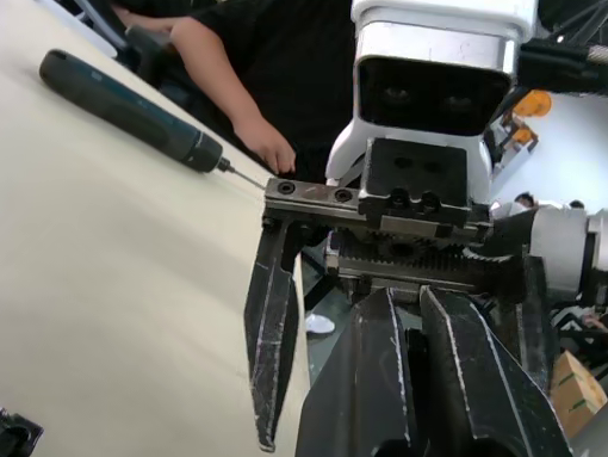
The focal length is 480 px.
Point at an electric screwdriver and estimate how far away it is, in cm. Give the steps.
Location: (132, 109)
Edge pixels: (143, 140), (161, 108)
Apparent size = sqrt((161 - 143)^2 + (140 - 108)^2) = 37 px
True size ≈ 3.7 cm
Distance = focal length * true size / apparent size = 480 * 3.7 / 37 = 48.0 cm
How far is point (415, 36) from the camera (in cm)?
10.4
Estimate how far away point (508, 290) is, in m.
0.15
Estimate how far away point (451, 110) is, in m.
0.13
